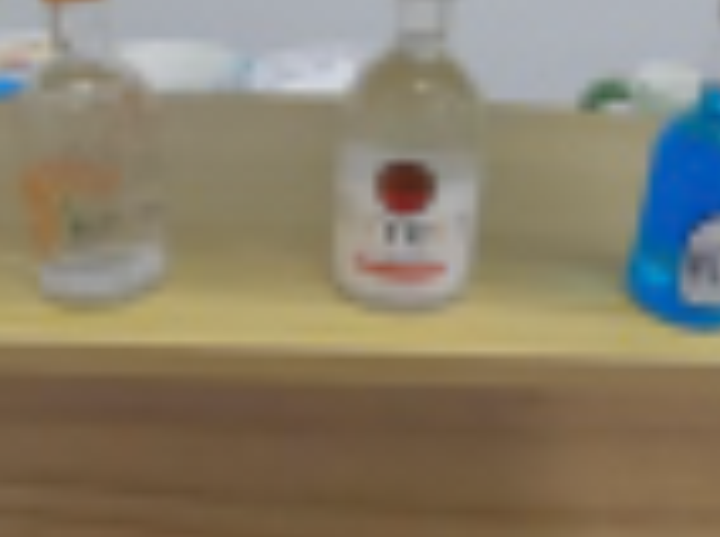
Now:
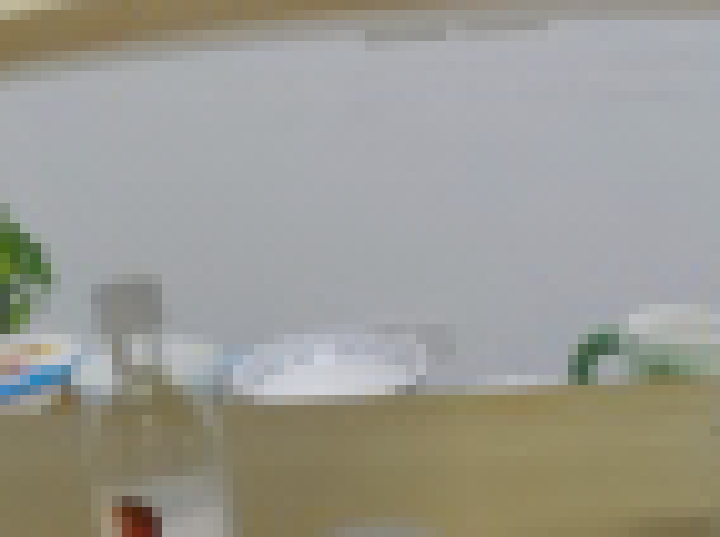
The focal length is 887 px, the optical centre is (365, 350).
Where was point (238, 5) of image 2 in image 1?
out of view
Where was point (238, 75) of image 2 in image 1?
out of view
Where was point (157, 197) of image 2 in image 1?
out of view
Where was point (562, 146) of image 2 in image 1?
out of view
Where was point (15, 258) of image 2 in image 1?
out of view
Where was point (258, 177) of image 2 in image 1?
out of view
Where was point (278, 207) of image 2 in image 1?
out of view
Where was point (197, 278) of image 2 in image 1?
out of view
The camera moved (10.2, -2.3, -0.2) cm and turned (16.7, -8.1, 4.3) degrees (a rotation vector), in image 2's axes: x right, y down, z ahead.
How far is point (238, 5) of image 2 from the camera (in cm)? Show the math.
In image 1: out of view, so can't triangulate
Depth by eye ≈ 16.4 cm
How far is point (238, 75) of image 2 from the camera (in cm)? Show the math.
In image 1: out of view, so can't triangulate
Depth by eye ≈ 195.3 cm
